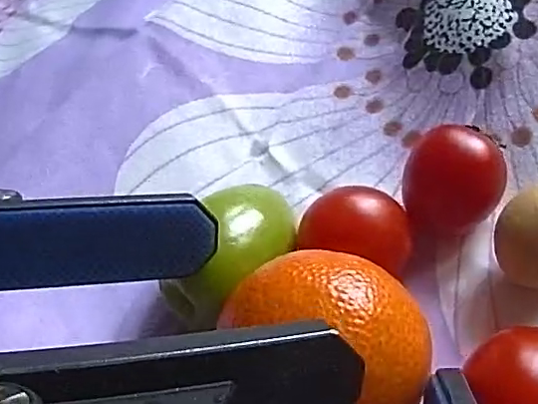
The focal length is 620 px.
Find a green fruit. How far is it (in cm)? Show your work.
Location: (254, 219)
Edges: (167, 301), (278, 194)
Size in the image = √((278 − 167)² + (301 − 194)²) = 154 px
True size ≈ 4.0 cm
Depth = focal length × true size / size in the image = 620 × 4.0 / 154 = 16.1 cm
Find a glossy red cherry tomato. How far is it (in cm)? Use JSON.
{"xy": [536, 390], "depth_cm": 11.1}
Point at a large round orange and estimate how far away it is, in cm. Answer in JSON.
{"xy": [332, 287], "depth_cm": 11.4}
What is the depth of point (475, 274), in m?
0.157
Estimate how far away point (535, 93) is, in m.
0.175
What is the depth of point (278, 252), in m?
0.152
